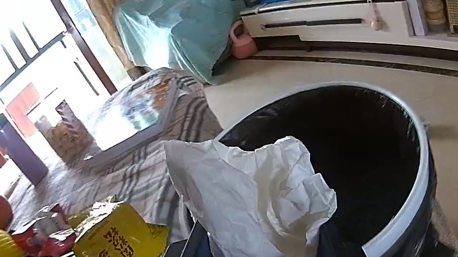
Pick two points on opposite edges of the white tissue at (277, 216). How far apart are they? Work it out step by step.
Actual span ~ 4.9 cm
Endpoints: (205, 228), (336, 207)
Span in pixels = sqrt((336 - 205)**2 + (228 - 207)**2) = 133 px
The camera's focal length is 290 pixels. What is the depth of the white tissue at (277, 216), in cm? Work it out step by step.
Distance = focal length * actual span / span in pixels = 290 * 4.9 / 133 = 10.7 cm
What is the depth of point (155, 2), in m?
1.941
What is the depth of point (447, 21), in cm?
97.6
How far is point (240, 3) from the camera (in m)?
1.831
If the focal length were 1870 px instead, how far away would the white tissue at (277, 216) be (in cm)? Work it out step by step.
Distance = focal length * actual span / span in pixels = 1870 * 4.9 / 133 = 68.9 cm
